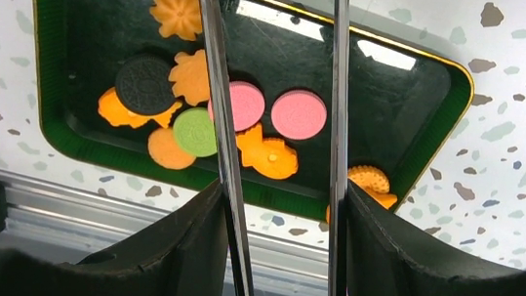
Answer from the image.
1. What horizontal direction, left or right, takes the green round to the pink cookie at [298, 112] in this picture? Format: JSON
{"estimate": "right"}
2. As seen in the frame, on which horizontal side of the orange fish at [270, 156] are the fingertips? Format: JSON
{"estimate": "right"}
